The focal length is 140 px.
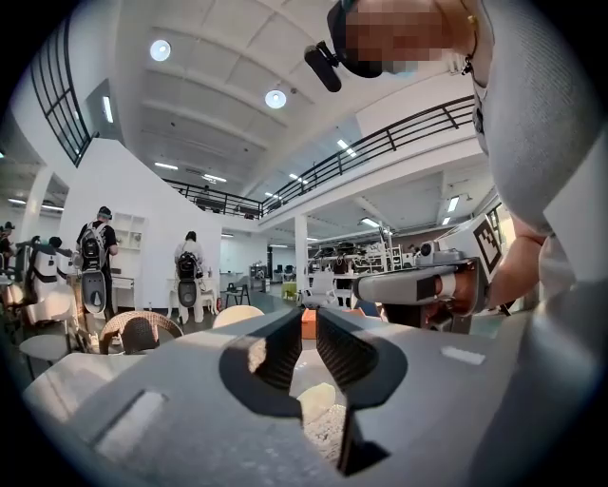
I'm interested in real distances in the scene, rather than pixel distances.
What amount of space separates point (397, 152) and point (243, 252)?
19.361 ft

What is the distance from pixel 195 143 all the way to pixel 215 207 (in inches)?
121.10

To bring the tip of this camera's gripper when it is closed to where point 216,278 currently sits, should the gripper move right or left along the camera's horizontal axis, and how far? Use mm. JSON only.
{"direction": "left", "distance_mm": 2112}

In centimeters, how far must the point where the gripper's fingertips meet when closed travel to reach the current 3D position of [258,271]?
642.3

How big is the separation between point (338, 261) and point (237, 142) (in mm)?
6114

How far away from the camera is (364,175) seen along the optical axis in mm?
2580

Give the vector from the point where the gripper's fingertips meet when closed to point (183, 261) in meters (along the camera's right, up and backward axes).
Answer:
(-2.027, -0.311, -1.808)

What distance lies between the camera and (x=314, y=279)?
2.787 meters

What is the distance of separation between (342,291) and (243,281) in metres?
2.280

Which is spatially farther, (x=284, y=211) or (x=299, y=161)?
(x=299, y=161)

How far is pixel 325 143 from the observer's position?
17.650 feet

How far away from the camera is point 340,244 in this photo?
2948 millimetres

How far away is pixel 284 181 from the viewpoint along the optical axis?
25.236ft

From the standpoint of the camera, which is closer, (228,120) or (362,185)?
(362,185)

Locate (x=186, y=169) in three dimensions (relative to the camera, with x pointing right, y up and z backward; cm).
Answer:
(-592.2, 339.6, -543.8)

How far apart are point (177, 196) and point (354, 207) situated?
453.9 centimetres

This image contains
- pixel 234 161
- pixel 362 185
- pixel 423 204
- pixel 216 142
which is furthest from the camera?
pixel 234 161

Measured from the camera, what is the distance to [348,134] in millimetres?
4947

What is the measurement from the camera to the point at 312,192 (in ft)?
11.413

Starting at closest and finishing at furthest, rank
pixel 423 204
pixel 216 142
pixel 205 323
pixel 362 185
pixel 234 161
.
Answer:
pixel 205 323, pixel 362 185, pixel 423 204, pixel 216 142, pixel 234 161

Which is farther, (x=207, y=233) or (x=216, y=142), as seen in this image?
(x=216, y=142)

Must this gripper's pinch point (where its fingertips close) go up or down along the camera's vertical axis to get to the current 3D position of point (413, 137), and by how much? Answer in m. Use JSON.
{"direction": "up", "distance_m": 2.072}

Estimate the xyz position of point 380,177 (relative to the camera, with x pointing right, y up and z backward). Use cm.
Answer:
(134.4, 113.1, -236.6)

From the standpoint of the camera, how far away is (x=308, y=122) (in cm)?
408.0

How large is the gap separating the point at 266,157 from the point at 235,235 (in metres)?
3.606

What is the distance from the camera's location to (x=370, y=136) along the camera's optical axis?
262.2cm

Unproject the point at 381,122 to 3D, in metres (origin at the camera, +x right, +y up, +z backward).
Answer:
(1.719, 2.711, -2.576)
